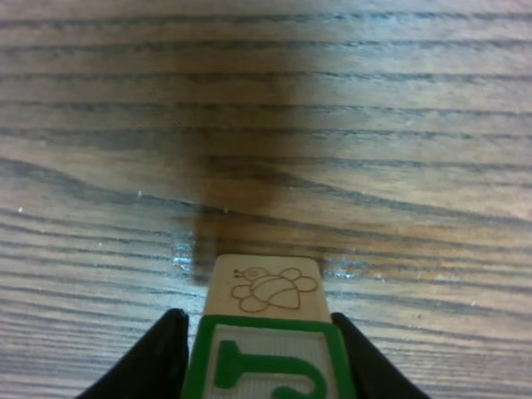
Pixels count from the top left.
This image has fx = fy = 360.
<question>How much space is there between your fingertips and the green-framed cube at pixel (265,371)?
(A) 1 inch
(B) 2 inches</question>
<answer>(A)</answer>
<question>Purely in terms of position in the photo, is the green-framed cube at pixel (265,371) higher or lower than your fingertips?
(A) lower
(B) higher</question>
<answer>(A)</answer>
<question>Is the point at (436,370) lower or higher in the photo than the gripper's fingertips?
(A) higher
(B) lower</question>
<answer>(B)</answer>
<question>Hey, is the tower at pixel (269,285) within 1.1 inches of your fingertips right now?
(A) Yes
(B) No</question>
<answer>(A)</answer>
